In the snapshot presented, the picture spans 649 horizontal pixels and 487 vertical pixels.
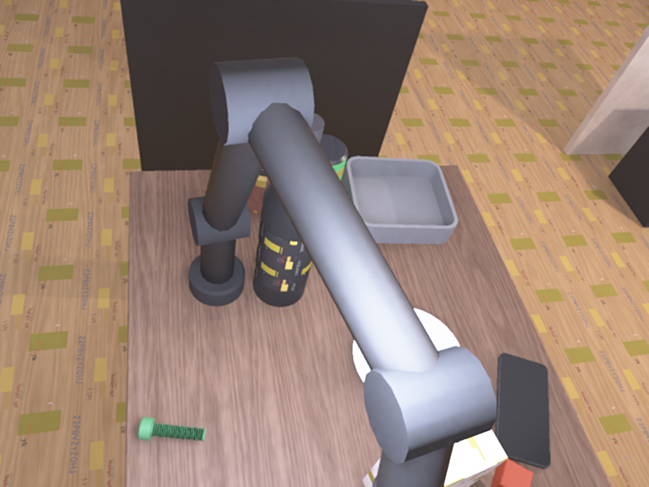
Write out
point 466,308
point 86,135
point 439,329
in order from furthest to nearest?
point 86,135, point 466,308, point 439,329

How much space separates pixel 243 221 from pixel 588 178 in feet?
7.755

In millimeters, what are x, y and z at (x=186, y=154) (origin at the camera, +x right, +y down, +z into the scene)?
(-331, -214, 1315)

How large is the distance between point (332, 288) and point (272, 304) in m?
0.415

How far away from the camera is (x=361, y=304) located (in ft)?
1.137

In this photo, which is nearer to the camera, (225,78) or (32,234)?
(225,78)

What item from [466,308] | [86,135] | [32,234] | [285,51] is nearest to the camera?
[466,308]

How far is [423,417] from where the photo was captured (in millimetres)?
317

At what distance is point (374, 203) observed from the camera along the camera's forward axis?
3.017 feet

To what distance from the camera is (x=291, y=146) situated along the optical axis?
372 mm

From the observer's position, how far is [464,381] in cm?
33.1

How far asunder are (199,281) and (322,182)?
0.410 meters

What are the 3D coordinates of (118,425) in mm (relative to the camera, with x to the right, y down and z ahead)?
(-578, 510, 1528)

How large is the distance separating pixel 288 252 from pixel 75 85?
2103 mm

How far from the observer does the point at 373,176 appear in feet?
3.148

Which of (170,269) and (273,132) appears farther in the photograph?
(170,269)

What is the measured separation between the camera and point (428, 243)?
0.886 metres

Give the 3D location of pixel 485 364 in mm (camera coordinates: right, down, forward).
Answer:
(226, 170, 767)

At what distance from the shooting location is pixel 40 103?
2258mm

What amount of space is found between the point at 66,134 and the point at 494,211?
5.859 feet

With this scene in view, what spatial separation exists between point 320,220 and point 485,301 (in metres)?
0.548

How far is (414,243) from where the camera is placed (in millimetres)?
882
